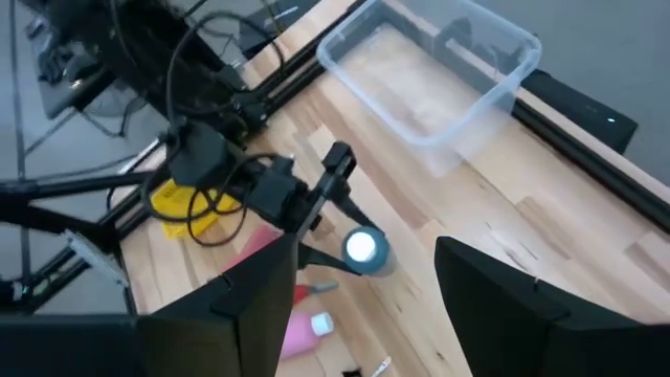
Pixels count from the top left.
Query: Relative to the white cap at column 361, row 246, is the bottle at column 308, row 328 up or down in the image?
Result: down
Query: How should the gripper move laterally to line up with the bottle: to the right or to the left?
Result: left
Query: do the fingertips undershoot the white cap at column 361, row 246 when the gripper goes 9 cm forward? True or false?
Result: True
